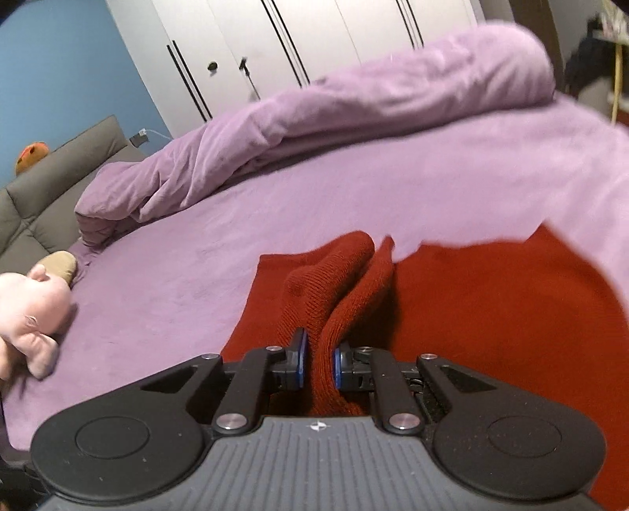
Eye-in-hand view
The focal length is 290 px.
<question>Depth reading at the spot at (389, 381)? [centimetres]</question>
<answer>7.4 centimetres</answer>
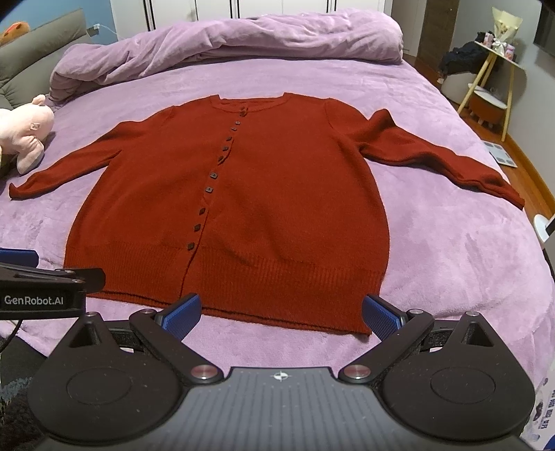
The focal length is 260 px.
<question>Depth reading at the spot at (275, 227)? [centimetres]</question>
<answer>30.7 centimetres</answer>
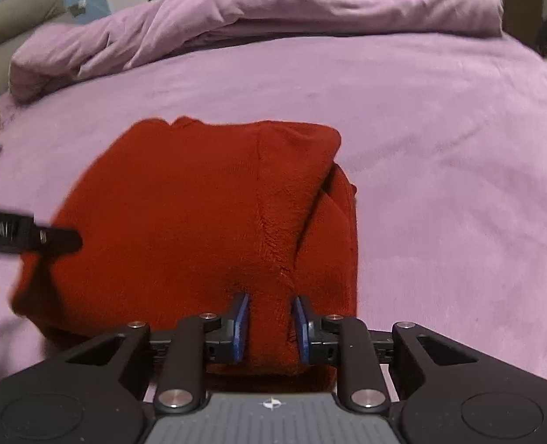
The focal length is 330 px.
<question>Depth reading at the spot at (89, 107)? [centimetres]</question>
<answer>61.0 centimetres</answer>
